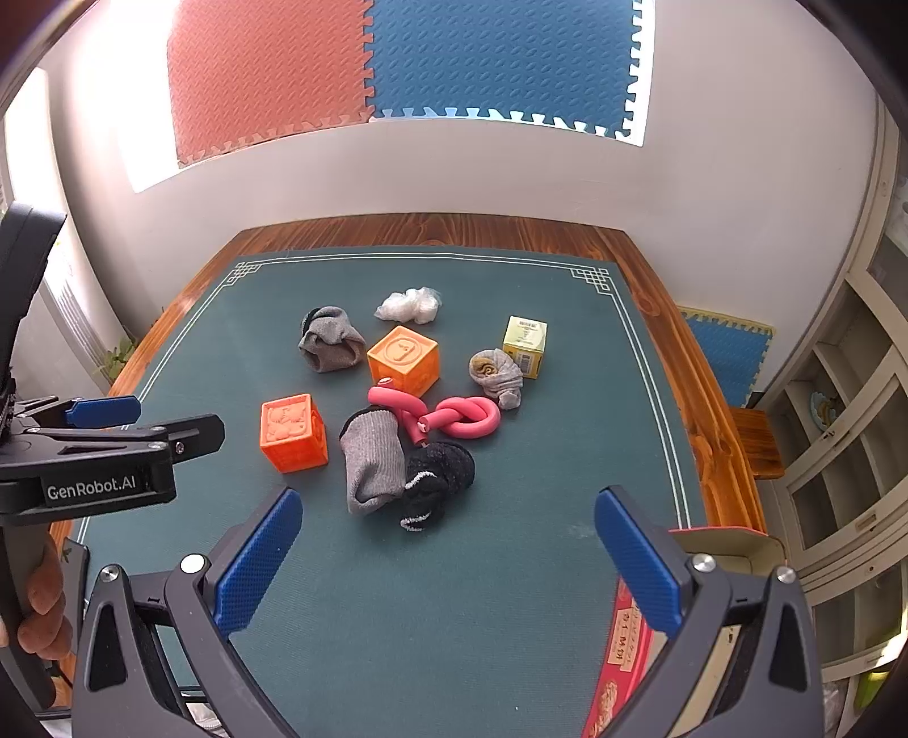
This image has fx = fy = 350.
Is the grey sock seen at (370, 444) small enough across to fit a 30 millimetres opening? nope
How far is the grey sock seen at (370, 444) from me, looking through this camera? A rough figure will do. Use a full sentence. The grey sock seen at (370, 444) sits 28 centimetres from the camera.
